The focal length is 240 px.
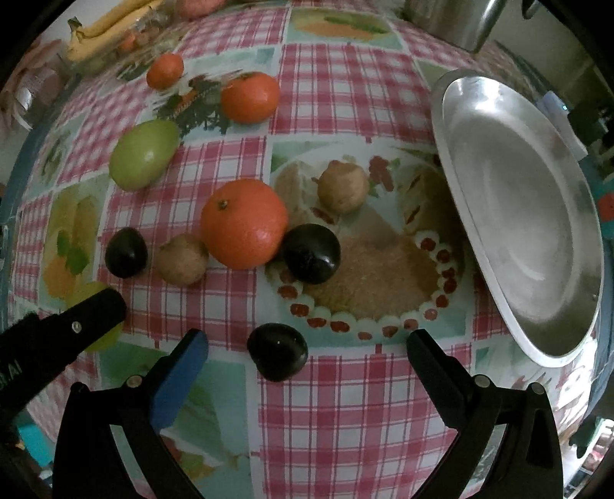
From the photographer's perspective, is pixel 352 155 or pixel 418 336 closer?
pixel 418 336

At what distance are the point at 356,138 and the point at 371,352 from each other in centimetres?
12.1

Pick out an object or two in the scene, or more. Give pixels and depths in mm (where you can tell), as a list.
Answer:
- silver plate (537,238)
- dark plum (276,357): 91 mm

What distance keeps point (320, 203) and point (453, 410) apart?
0.112 meters

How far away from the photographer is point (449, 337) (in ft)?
0.356

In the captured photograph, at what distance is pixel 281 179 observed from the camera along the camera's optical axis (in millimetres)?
123

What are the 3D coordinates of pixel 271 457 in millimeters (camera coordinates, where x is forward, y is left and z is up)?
(97, 19, -106)

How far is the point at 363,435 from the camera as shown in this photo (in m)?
0.099

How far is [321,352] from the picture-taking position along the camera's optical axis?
109 millimetres

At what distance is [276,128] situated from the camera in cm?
12.8

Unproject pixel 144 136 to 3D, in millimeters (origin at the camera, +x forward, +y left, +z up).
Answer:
(97, 92, 73)

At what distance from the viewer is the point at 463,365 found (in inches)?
4.15

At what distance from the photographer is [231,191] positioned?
89 mm

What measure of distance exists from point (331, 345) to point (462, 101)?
0.633 ft

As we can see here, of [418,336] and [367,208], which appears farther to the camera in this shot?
[367,208]

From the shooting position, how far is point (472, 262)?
0.375ft

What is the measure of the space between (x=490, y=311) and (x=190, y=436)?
0.640 ft
